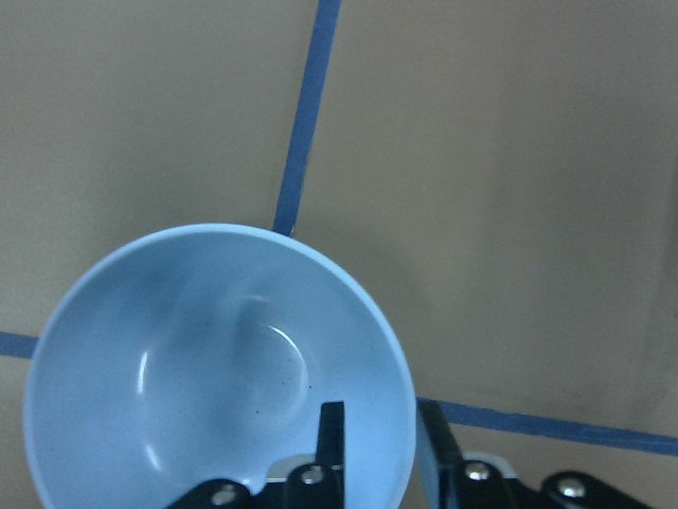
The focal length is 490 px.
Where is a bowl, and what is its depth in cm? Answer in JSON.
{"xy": [213, 371], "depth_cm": 21.2}
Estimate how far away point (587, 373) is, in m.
0.25
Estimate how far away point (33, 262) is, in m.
0.21
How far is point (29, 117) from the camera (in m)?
0.21
